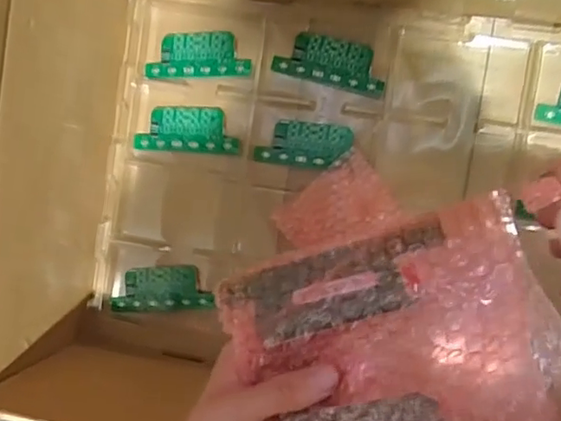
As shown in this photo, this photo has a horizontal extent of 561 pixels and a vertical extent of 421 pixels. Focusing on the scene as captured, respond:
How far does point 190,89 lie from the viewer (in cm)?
72.0

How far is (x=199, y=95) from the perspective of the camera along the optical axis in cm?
71.8

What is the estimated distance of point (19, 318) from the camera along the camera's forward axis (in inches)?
23.86

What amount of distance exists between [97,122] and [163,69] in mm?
104

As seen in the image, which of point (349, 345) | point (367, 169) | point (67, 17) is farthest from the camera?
point (367, 169)

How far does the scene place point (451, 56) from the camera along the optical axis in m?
0.68

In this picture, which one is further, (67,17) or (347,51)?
(347,51)

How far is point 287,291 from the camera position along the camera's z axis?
1.112 ft

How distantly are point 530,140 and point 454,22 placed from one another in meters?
0.16

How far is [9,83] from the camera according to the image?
0.53 meters

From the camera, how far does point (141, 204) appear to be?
35.07 inches

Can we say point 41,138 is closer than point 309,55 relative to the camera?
Yes

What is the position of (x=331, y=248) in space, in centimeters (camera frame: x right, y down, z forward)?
(3.0, 2.2, 34.7)

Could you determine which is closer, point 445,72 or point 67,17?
point 67,17

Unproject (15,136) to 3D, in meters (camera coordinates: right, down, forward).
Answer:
(-0.252, -0.070, 0.553)

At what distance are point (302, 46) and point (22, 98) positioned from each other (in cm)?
31.8

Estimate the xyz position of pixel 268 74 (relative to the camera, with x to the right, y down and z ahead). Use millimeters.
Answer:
(-14, -165, 704)

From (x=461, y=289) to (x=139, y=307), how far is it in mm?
525

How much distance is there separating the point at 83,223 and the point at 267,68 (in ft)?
0.97

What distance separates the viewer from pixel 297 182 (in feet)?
2.32

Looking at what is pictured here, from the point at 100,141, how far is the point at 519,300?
21.58 inches

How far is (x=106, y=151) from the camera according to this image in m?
0.74

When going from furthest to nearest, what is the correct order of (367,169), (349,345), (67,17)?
(367,169) → (67,17) → (349,345)
